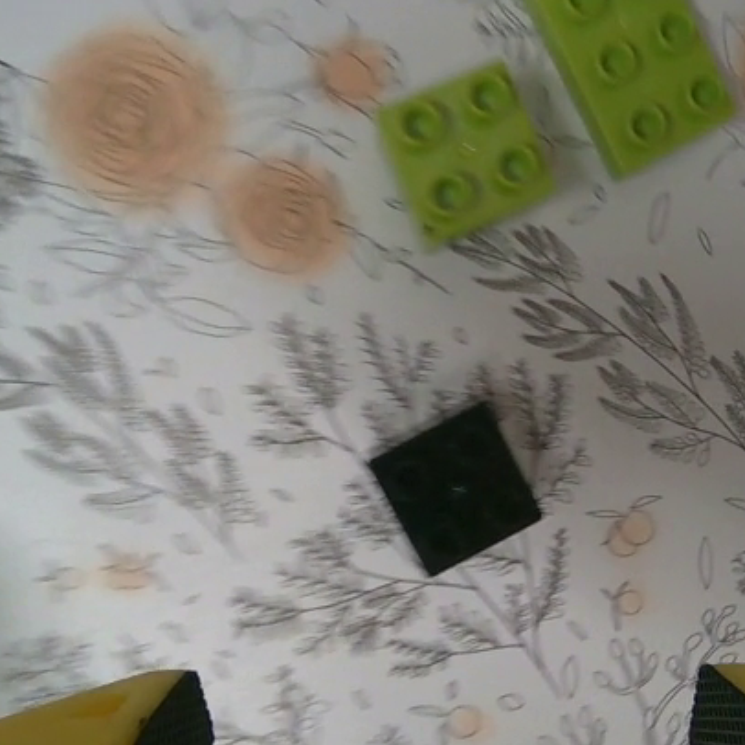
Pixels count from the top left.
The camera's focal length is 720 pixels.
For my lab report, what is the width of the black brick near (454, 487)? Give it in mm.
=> Approximately 30 mm.
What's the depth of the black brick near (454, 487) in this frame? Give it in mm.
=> The depth is 165 mm.
